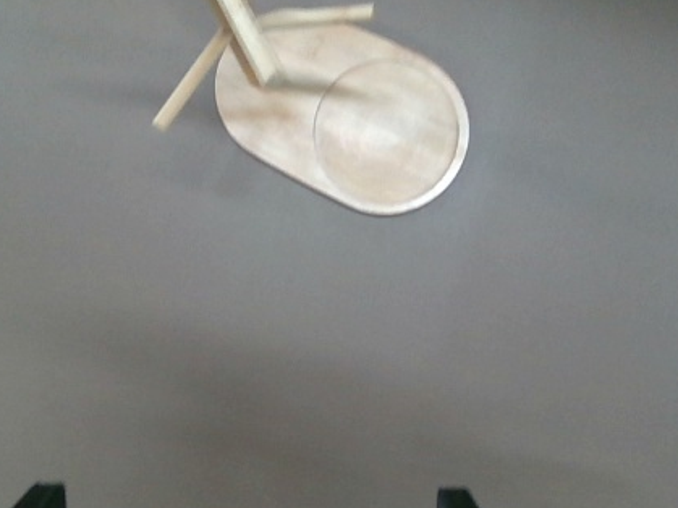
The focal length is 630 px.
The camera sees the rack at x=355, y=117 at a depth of 20.7 inches.
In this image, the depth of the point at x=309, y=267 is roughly 21.0 inches.
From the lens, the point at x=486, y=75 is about 20.9 inches away.
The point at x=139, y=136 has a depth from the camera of 20.8 inches.
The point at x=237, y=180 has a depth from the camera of 20.9 inches.
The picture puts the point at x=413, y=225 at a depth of 21.0 inches.
